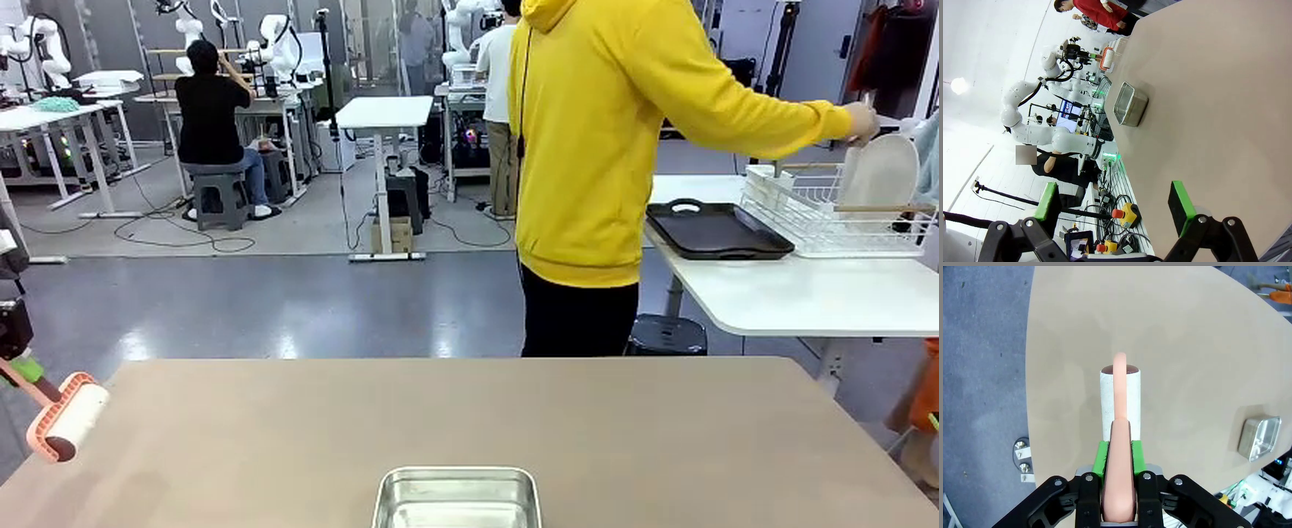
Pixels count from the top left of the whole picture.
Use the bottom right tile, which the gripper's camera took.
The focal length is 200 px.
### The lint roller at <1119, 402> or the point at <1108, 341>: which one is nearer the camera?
The lint roller at <1119, 402>, I think.

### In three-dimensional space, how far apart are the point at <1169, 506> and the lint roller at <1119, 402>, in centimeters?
Looks like 9.4 centimeters.

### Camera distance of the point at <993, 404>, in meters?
About 0.926 meters.

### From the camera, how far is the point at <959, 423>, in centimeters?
86.3 centimeters.

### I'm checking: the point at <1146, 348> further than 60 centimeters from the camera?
no

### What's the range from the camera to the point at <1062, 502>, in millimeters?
About 97 millimeters.

